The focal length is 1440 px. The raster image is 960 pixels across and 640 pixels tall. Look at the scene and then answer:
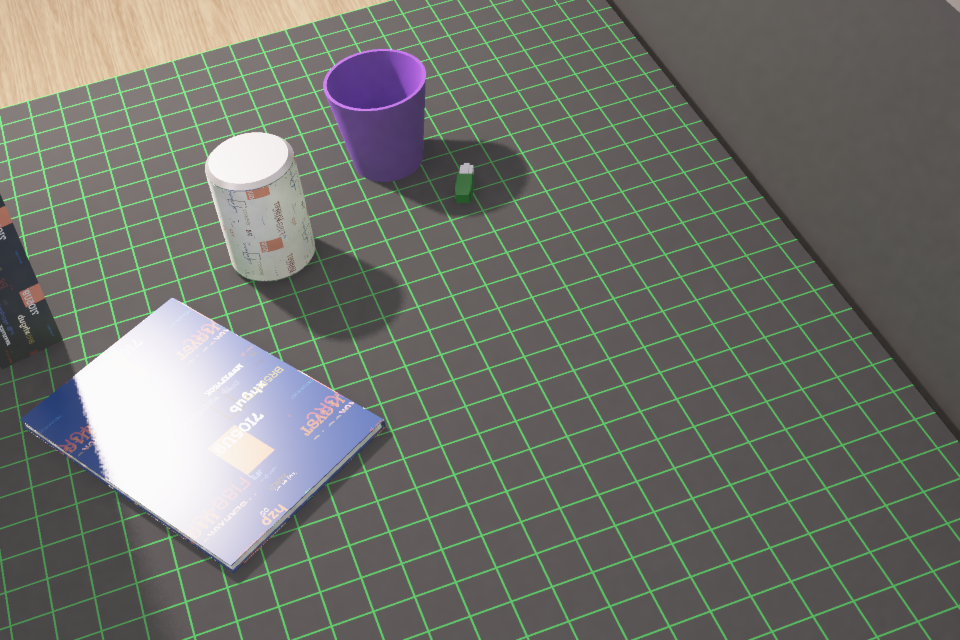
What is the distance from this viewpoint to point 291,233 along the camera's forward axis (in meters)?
1.21

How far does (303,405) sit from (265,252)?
6.19 inches

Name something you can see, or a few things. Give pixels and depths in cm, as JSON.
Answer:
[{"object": "book", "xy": [204, 431], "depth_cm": 111.4}, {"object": "can", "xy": [261, 206], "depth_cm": 117.7}]

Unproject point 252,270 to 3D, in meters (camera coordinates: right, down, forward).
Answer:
(-0.193, -0.042, 1.229)

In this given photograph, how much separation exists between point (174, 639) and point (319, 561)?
113mm

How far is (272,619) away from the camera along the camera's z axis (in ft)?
3.28

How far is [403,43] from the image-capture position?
58.03 inches

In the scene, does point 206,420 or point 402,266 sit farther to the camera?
point 402,266

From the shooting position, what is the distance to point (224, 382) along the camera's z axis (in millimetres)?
1148

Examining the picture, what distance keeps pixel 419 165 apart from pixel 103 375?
1.154ft

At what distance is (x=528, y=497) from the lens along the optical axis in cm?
105.2

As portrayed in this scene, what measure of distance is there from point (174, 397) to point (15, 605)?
20.3 centimetres

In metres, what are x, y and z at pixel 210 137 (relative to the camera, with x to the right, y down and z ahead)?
(-0.260, -0.176, 1.393)

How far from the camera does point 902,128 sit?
1.02 m

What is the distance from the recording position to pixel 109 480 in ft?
3.57

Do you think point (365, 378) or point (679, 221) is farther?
point (679, 221)

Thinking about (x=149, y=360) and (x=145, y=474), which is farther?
(x=149, y=360)

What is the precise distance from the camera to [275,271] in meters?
1.23
